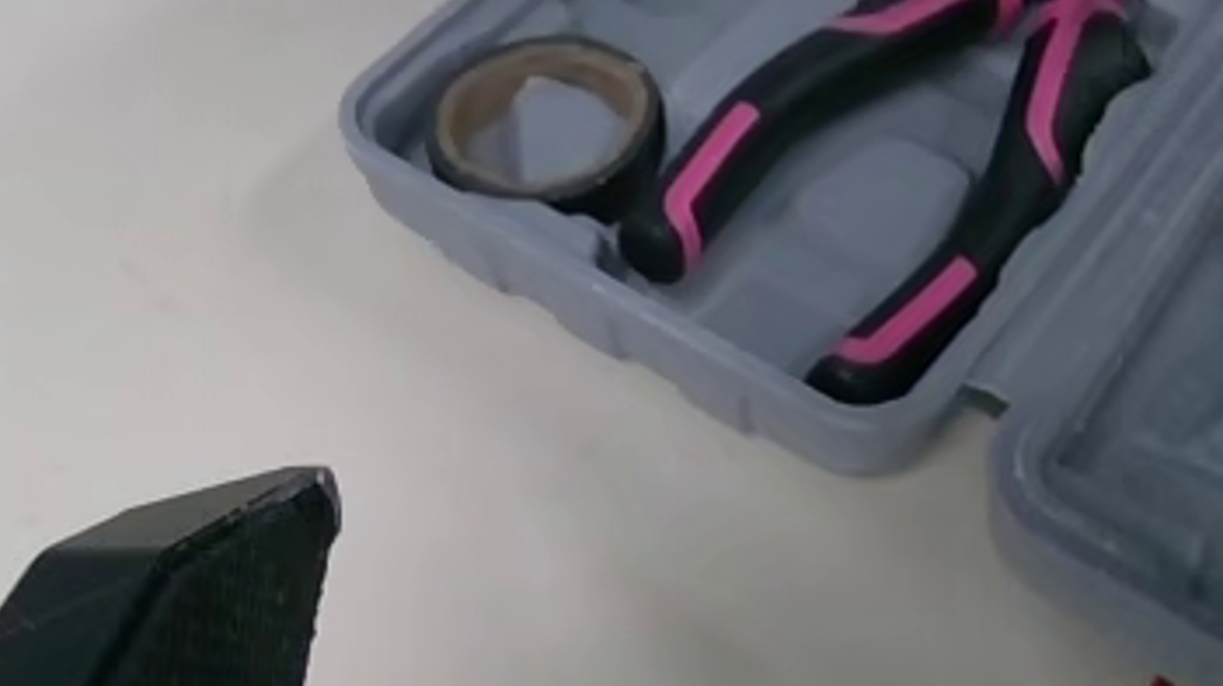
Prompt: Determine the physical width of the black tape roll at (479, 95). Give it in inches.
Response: About 1.7 inches

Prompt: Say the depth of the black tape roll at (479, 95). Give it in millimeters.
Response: About 258 millimeters

